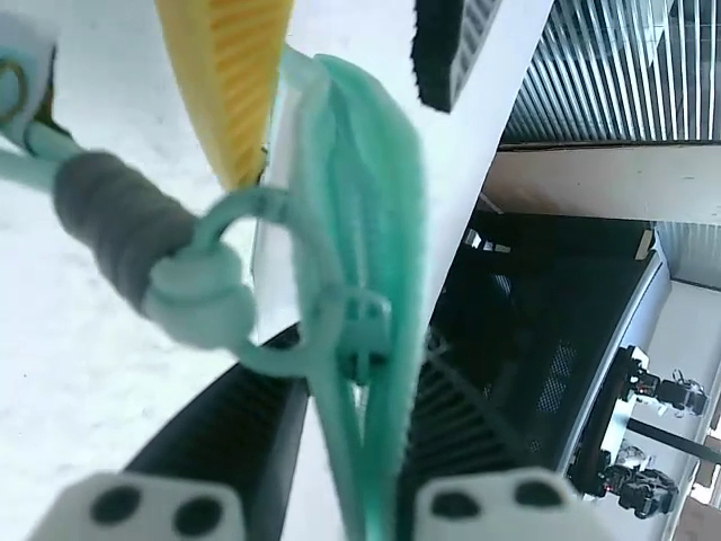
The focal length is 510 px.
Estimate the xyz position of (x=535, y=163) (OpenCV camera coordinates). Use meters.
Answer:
(0.403, -0.265, 1.262)

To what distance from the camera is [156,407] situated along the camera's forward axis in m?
0.342

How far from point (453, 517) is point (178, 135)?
0.300 metres

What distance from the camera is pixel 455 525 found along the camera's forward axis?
72 mm

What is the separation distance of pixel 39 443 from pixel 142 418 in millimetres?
60

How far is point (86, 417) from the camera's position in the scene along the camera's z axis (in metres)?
0.307

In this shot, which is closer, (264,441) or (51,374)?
(264,441)

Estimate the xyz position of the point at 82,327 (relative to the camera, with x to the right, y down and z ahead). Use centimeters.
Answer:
(-16.8, 3.3, 29.4)

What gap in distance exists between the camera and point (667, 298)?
1.961 metres

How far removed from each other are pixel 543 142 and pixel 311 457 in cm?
101.7

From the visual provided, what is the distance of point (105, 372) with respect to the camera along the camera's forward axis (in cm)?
31.1

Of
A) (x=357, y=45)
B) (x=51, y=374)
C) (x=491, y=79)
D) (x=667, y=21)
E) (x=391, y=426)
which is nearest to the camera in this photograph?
(x=391, y=426)

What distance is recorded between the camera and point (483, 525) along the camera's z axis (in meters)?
0.072

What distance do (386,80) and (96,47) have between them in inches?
9.70

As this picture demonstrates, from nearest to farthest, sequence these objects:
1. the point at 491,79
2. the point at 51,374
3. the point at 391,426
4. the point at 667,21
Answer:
1. the point at 391,426
2. the point at 51,374
3. the point at 491,79
4. the point at 667,21

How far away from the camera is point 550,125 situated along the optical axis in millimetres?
1173

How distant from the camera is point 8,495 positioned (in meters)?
0.281

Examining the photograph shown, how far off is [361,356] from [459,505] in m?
0.034

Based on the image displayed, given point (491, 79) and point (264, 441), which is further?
point (491, 79)

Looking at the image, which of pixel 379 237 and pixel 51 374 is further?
pixel 51 374

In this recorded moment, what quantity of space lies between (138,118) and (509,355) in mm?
608

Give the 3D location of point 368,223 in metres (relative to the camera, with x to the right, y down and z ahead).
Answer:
(-0.001, -0.010, 0.104)

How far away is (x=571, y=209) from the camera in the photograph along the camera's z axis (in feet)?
4.710
